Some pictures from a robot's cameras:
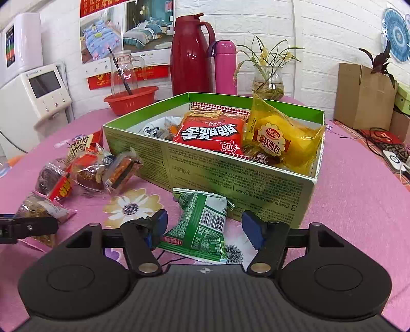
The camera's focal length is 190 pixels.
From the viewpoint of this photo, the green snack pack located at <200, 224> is 14.6 cm away.
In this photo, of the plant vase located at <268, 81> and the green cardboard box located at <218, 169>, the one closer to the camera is the green cardboard box.
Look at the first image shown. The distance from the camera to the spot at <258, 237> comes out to 9.7 cm.
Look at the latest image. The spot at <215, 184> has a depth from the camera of 16.9 cm.
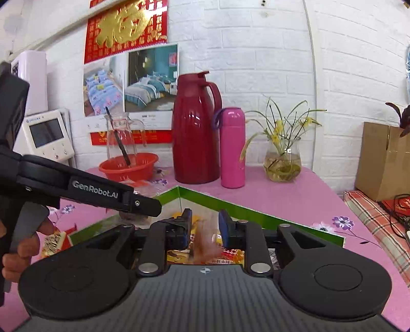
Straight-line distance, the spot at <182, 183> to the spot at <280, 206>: 26.9 cm.
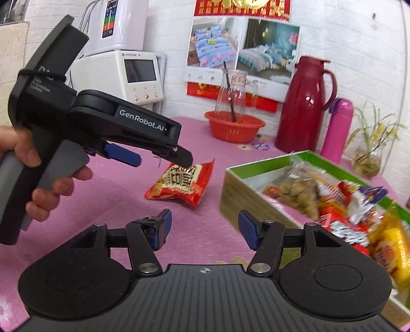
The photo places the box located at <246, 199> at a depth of 20.9 cm.
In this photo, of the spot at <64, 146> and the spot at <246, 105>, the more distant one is the spot at <246, 105>.
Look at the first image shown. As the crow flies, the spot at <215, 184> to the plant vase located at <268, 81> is 49.6 cm.
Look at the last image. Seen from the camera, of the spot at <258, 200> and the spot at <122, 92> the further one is the spot at <122, 92>.
